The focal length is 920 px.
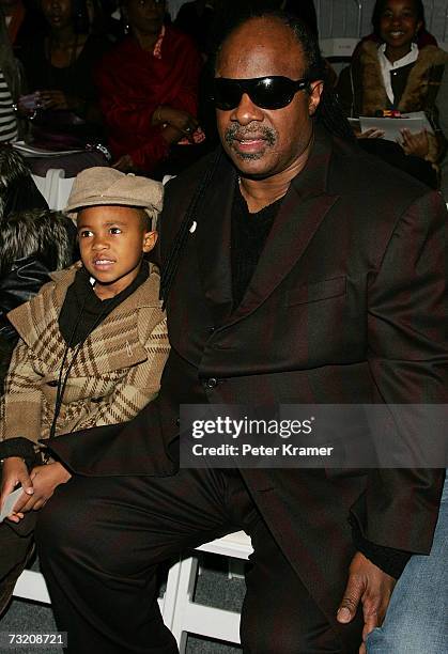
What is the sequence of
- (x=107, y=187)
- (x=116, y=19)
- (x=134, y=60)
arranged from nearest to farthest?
(x=107, y=187) < (x=134, y=60) < (x=116, y=19)

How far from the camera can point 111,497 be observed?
7.77ft

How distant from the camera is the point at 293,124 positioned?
7.52 feet

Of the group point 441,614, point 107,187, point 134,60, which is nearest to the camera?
point 441,614

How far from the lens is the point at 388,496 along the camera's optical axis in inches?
83.6

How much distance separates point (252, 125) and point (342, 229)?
347 mm

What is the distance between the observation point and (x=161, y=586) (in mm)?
3260

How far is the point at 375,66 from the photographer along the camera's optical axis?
16.5ft

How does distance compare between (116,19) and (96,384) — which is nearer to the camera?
(96,384)

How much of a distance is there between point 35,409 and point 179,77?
9.52 feet

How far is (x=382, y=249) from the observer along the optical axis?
83.5 inches

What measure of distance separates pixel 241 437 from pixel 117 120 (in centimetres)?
309

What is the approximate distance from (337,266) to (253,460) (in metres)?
0.53

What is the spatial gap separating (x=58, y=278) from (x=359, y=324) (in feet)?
3.28

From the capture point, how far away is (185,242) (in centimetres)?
254

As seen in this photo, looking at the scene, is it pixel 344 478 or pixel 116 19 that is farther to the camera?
pixel 116 19

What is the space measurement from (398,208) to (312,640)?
1.00 m

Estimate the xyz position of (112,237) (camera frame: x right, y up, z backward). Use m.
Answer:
(-0.31, 0.25, -2.57)

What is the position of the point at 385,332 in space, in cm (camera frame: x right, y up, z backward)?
(38, -1, -215)

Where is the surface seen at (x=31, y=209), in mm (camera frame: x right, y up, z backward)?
(-655, 398, -3129)

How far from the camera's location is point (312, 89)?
2328 millimetres

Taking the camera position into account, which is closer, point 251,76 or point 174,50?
point 251,76

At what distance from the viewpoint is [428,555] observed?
2.13 metres
